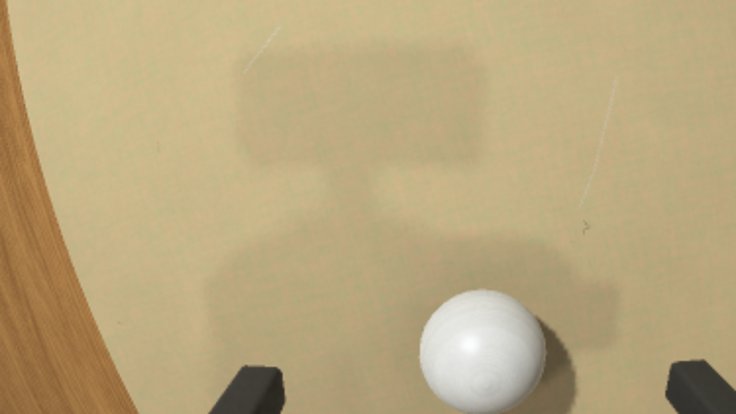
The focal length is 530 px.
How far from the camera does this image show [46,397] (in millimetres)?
1147

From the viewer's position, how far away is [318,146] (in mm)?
174

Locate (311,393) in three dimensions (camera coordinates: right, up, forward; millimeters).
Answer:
(-23, -71, 193)

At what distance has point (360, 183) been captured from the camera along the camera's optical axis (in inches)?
6.87

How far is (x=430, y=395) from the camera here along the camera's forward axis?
18.6 centimetres

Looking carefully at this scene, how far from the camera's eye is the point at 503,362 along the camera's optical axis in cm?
13.8

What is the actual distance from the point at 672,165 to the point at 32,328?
4.485ft

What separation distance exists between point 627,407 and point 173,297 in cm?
18.0

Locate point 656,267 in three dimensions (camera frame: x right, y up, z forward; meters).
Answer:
(0.099, -0.020, 0.163)

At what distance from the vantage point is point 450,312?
0.151m

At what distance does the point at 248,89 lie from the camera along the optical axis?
0.573 ft

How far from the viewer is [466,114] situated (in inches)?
6.48
